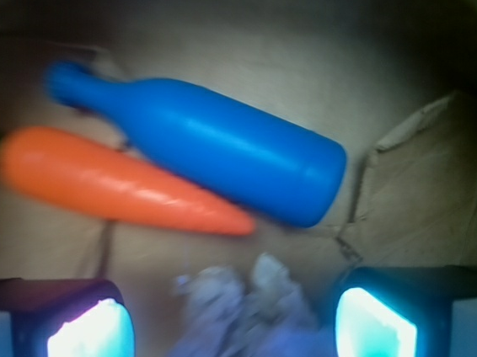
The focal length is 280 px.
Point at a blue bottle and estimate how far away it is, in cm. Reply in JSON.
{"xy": [224, 147], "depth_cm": 9.1}
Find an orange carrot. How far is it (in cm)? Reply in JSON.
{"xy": [123, 182], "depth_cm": 9.5}
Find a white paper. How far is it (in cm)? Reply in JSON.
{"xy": [244, 333], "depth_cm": 8.3}
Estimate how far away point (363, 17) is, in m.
0.098
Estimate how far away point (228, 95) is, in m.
0.114
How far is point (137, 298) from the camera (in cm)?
12.4
